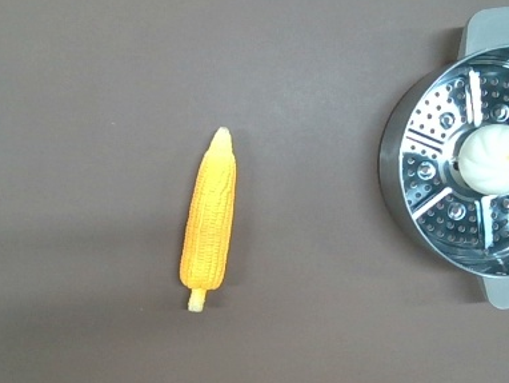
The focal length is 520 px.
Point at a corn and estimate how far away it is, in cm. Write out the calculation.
Position in the image: (212, 200)
Edge pixels: (195, 312), (225, 129)
Size in the image = √((225 - 195)² + (312 - 129)²) = 185 px
True size ≈ 21.0 cm
Distance = focal length · true size / size in the image = 520 · 21.0 / 185 = 59.0 cm
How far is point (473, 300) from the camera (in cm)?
62.0
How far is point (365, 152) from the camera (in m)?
0.594
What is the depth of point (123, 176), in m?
0.595
